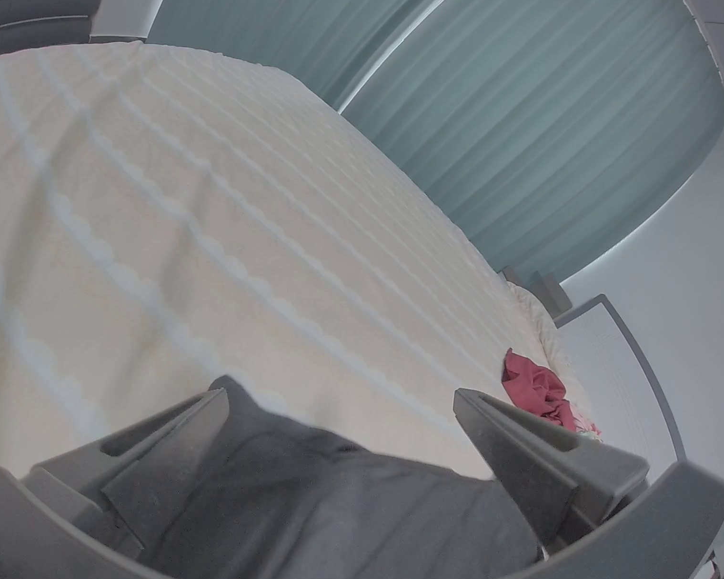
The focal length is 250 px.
[request] I want the one farther from the camera, the surface at (414, 278) or the surface at (137, 350). Tell me briefly.
[reply] Probably the surface at (414, 278).
[request] In this image, which is closer: the surface at (392, 104) or the surface at (146, 158)? Tell me briefly.
[reply] The surface at (146, 158) is the nearer one.
[request] What is the distance between the camera and the surface at (391, 126)? A rough figure will do. Tell me briefly.
[reply] Looks like 113cm.
[request] Could you work out the distance between the surface at (402, 335) and the surface at (414, 278)? A rough figure will do. Tell me briefly.
[reply] I get 15cm.
[request] distance the surface at (391, 126) and the surface at (146, 158)
A rough figure will do. Tell me briefly.
[reply] About 126cm, straight-line.
[request] what is distance of the surface at (402, 335) to the camera
A rough figure will do. Tell me briefly.
[reply] 31cm, roughly.
